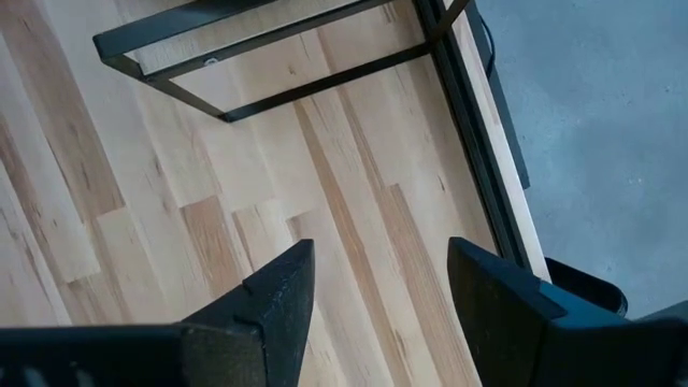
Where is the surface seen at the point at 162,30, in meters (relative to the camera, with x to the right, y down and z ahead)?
(-0.080, -0.070, 0.147)

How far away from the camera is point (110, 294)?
1.072ft

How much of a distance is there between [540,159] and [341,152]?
3.596ft

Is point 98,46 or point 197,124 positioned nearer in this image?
point 98,46

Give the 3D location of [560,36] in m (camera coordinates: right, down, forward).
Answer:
(0.721, -0.544, 1.189)

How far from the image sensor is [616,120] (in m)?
1.215

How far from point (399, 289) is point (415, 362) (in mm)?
77

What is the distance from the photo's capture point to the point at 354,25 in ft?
1.073

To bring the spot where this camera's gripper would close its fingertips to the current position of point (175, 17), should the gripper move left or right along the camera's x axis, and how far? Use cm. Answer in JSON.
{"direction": "left", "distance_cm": 8.5}

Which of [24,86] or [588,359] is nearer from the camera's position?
[588,359]

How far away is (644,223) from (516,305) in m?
1.554

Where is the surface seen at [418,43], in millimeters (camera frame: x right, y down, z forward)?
(64, -143, 331)

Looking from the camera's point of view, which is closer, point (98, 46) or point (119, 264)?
point (98, 46)

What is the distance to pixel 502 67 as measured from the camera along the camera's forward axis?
3.874ft

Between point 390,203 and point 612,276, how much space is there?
1305 millimetres

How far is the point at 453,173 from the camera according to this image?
1.115 feet

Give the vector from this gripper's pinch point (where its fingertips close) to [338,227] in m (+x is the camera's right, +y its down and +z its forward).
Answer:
(-0.023, 0.014, 0.227)

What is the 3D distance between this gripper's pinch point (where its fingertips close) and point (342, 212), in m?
0.228

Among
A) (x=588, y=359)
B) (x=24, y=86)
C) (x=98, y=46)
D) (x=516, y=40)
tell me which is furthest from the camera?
(x=516, y=40)

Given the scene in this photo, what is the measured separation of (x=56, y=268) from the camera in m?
0.323

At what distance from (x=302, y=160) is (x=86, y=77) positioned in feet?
0.691

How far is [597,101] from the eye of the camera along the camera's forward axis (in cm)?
120.8

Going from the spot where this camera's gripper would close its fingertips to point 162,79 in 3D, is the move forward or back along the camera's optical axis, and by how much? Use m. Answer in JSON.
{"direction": "forward", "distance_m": 0.081}

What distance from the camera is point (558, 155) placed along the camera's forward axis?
120.6 cm

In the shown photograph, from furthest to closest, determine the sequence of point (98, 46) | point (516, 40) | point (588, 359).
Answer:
point (516, 40)
point (98, 46)
point (588, 359)

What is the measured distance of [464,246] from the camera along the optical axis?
3.81 inches

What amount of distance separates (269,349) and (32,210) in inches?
15.00
